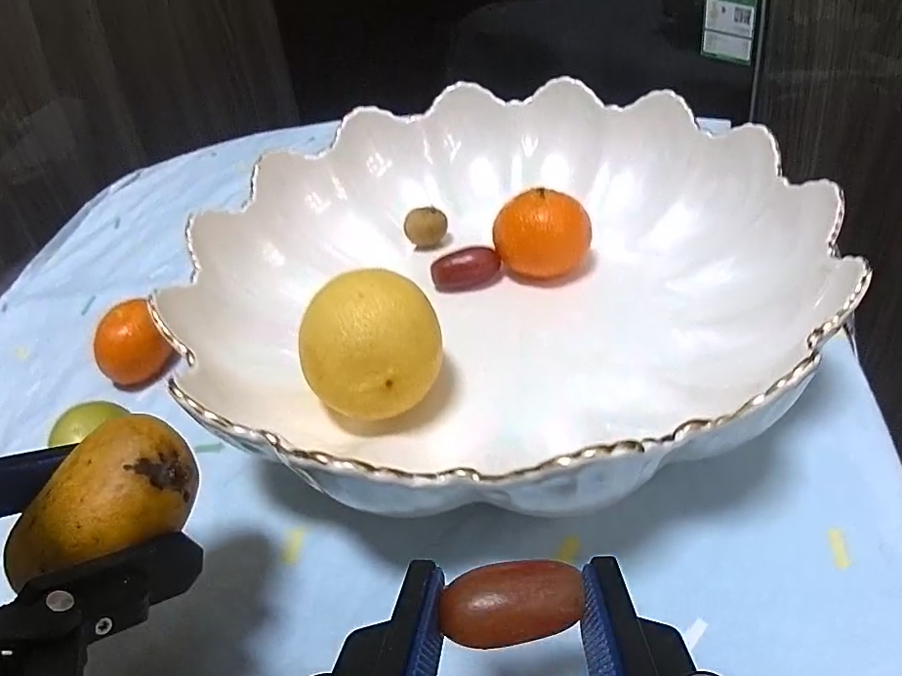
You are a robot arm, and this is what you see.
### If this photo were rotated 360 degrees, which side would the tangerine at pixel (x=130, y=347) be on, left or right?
left

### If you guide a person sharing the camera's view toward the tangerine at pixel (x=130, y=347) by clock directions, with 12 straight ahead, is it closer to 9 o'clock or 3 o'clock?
9 o'clock

